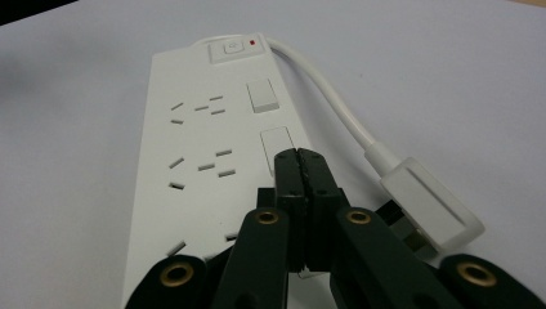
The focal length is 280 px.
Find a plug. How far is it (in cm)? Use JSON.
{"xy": [438, 215], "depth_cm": 9.5}
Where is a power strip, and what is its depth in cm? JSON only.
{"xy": [222, 124], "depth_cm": 14.6}
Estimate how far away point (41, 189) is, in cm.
16.2
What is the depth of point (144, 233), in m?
0.110
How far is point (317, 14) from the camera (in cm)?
27.1
